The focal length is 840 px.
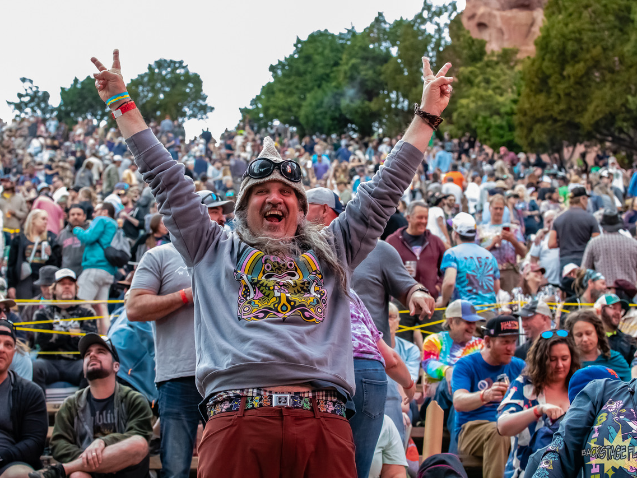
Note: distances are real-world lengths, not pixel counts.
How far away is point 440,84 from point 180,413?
2.41 metres

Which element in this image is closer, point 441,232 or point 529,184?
point 441,232

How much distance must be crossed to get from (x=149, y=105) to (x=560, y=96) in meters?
45.2

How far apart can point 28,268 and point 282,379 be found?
904cm

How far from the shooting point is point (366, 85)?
5209 centimetres

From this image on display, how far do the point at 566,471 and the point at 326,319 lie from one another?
1.10m

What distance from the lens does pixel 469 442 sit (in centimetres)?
611

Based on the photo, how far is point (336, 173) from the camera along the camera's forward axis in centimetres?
1662

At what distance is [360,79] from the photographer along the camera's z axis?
5231 cm

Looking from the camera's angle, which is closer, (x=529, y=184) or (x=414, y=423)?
(x=414, y=423)

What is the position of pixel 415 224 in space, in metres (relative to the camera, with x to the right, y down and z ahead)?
(0.96, -0.14, 8.28)

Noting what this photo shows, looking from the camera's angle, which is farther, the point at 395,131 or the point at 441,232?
the point at 395,131

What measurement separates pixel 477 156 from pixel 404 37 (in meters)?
19.5

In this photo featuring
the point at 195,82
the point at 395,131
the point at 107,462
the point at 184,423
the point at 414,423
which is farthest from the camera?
the point at 195,82

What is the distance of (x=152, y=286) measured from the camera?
197 inches

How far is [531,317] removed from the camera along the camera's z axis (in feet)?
24.0

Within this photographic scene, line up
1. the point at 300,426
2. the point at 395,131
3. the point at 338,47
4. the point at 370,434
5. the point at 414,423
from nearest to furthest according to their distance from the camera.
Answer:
1. the point at 300,426
2. the point at 370,434
3. the point at 414,423
4. the point at 395,131
5. the point at 338,47

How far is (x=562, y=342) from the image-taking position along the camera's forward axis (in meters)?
5.48

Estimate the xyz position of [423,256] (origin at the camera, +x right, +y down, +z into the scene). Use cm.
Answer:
(105, 18, 840)

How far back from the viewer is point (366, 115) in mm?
51344

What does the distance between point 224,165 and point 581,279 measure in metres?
14.7

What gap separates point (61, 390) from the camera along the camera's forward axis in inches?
294

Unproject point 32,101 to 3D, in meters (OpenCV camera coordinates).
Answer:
(-26.69, -12.82, 77.90)
